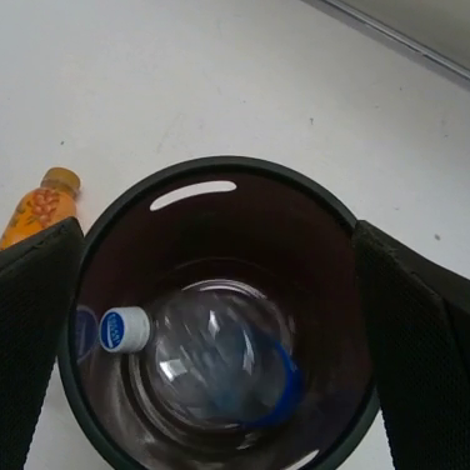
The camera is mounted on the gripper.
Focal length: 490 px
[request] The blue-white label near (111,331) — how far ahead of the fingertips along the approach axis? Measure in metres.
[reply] 0.039 metres
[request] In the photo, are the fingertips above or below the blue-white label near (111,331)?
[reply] above
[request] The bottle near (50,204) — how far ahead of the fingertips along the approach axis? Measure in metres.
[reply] 0.209 metres
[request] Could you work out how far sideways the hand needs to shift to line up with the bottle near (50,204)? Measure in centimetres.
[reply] 18.3 centimetres to the left
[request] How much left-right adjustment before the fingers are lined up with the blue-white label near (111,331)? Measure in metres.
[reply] 0.073 metres to the left
